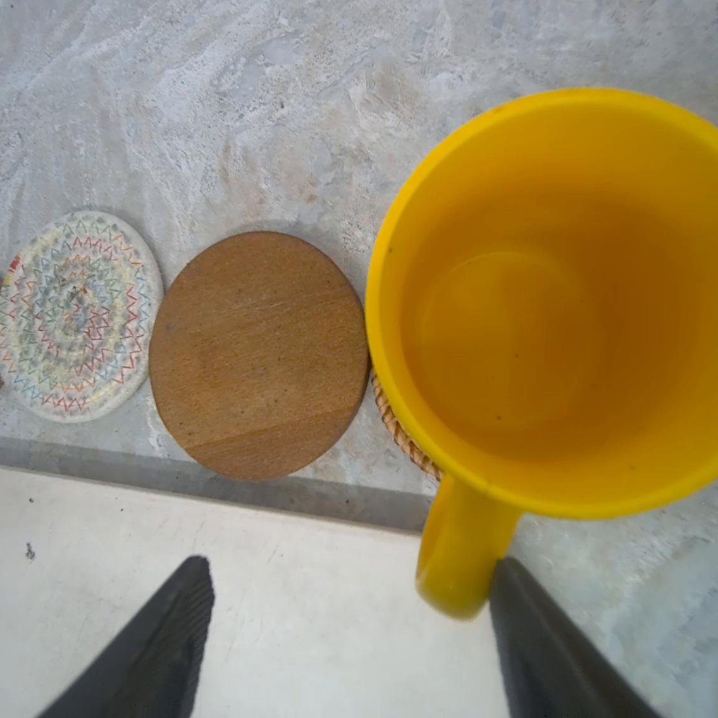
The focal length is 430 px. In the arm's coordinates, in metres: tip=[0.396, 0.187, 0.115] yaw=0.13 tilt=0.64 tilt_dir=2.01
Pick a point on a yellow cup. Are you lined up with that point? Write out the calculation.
Yellow cup: at (586, 295)
Spot straight below the gripper: (394, 489)
Gap right in the picture ~ 0.075 m
Gap up in the picture ~ 0.072 m
Picture right, in the arm's axes = (cos(yaw), sin(yaw)) = (cos(0.13), sin(0.13)) = (0.992, 0.130)
Picture up, in the arm's axes = (-sin(yaw), cos(yaw)) = (-0.130, 0.992)
Move = gap right * picture right + gap up * picture up = 0.075 * (0.992, 0.130) + 0.072 * (-0.130, 0.992) = (0.065, 0.081) m
New position = tip + move = (0.396, 0.187) + (0.065, 0.081) = (0.461, 0.268) m
Length of the move = sqrt(0.065**2 + 0.081**2) = 0.104 m
Lined up (within 0.02 m)? 0.104 >= 0.02, so no
